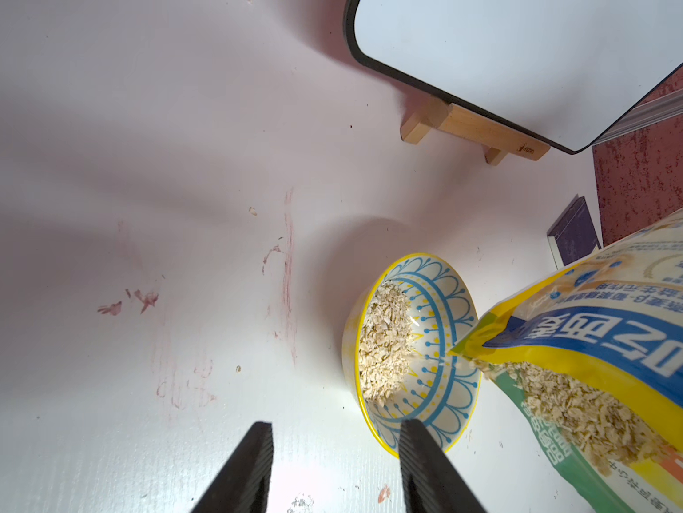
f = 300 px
[request] Project the fingertip-to-wooden stand @ (442, 115) vector onto the approach axis: how long is it? (Unit: centimeters) Roughly is fine. Number only.
[reply] 20
[request] Estimate the left/right move needed to align the gripper with the breakfast bowl @ (435, 397). (Unit: centimeters) Roughly is fine.
[reply] 7 to the right
[request] From this vantage point, how far off is the breakfast bowl @ (435, 397)? (Unit: centimeters) Roughly is fine. Number only.
[reply] 22
